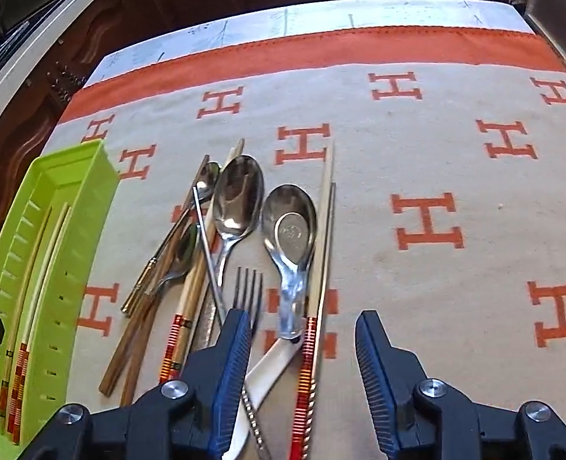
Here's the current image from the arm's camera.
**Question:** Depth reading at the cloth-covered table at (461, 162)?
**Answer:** 25.1 centimeters.

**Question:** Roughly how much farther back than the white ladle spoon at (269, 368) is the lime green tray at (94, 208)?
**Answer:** 8.6 centimeters.

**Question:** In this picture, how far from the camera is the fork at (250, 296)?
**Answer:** 23.9 centimeters.

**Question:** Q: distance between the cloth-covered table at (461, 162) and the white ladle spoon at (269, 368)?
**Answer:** 20.8 centimeters.

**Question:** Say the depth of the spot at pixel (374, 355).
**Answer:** 9.4 centimeters.

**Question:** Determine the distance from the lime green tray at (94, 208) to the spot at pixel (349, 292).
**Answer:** 23.5 centimeters.

